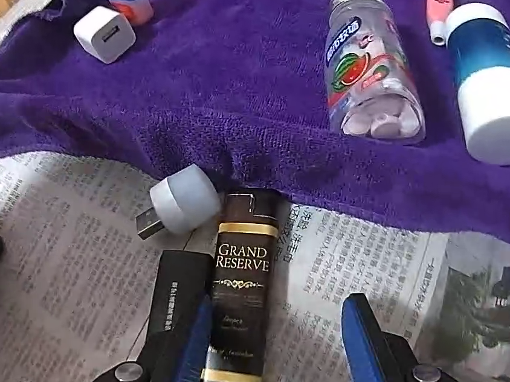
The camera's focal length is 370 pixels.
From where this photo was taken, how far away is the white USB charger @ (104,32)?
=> 187 mm.
